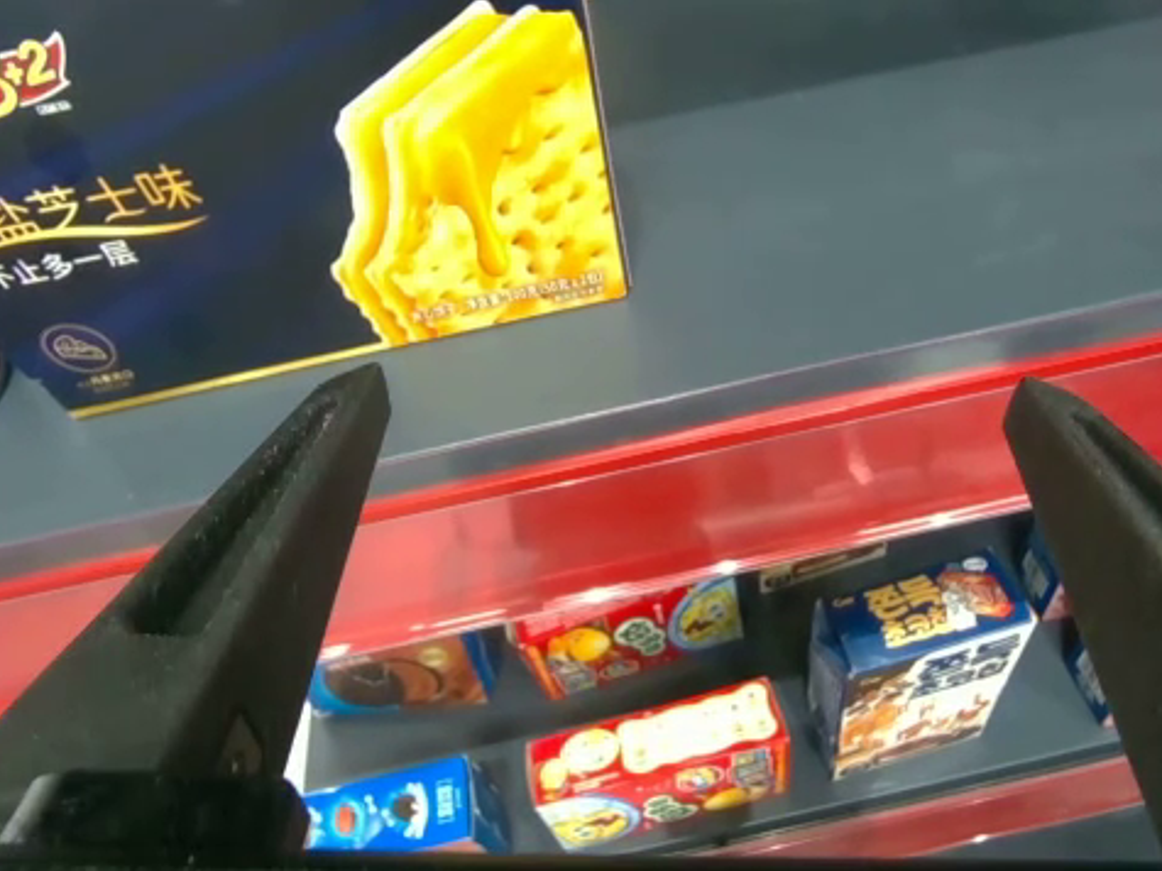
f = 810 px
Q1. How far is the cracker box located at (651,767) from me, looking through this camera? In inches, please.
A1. 17.4 inches.

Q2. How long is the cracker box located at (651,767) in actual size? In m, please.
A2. Around 0.145 meters, longest side.

